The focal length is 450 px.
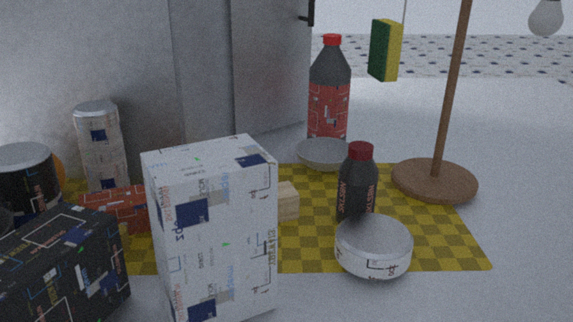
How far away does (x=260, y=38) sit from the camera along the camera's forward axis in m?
0.74

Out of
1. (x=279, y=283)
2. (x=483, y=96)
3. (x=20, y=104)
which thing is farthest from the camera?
(x=483, y=96)

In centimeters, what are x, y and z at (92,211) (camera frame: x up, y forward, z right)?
(-4.7, 41.4, -18.0)

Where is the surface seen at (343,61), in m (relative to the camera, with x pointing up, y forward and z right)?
(0.161, 0.718, 0.091)

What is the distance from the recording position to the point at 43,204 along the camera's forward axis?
0.47 metres

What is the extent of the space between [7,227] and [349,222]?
13.45 inches

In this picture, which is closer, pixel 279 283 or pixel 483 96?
pixel 279 283

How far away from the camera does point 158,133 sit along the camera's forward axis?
0.59m

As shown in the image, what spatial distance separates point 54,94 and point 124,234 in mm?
239

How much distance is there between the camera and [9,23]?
22.39 inches

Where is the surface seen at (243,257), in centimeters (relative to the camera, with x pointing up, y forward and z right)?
(-8.5, 39.1, -3.7)

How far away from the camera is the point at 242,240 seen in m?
0.38

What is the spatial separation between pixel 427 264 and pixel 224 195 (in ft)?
0.88

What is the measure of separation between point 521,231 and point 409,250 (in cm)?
18.5

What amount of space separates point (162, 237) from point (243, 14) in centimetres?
45.4

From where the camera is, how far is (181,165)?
0.36 metres

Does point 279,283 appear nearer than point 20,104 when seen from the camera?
Yes

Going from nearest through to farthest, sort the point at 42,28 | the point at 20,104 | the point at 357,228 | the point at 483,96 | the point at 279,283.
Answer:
the point at 279,283 < the point at 357,228 < the point at 42,28 < the point at 20,104 < the point at 483,96

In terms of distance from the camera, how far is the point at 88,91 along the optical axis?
58.8 cm

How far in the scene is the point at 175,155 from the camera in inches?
14.59

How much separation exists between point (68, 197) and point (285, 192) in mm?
303

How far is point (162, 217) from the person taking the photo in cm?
33.6
